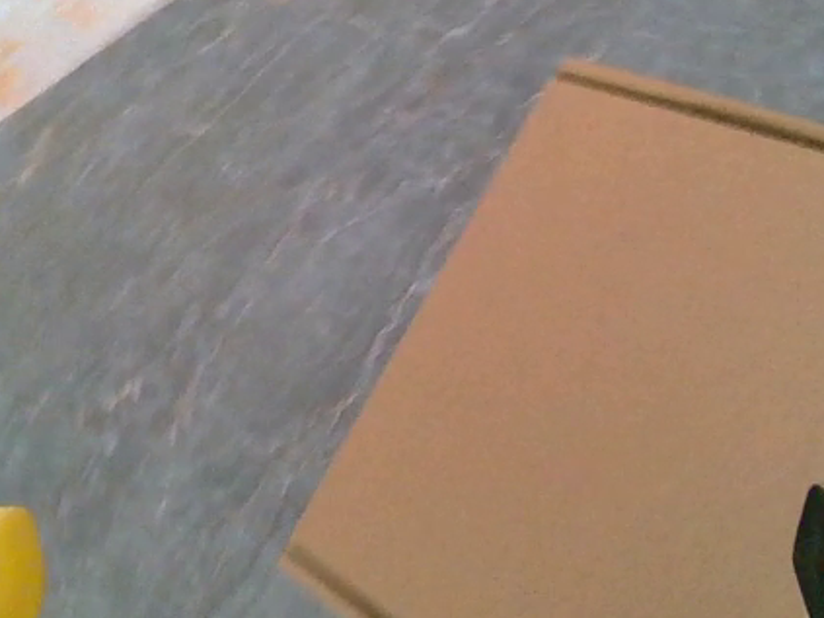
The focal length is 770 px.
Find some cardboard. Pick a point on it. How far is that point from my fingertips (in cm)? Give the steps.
Where the fingertips would meet: at (415, 525), depth ≈ 9.4 cm
Cardboard: at (673, 322), depth ≈ 23.3 cm
Forward = object depth - fingertip depth = 23.3 - 9.4 = 13.9 cm
Right of the fingertips ≈ 8.0 cm
Down from the fingertips ≈ -1.0 cm
Straight-line distance = sqrt(forward^2 + right^2 + down^2) = sqrt(13.9^2 + 8.0^2 + (-1.0)^2) = 16.1 cm
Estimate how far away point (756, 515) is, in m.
0.20
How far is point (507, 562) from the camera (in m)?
0.22
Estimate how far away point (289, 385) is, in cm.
32.1
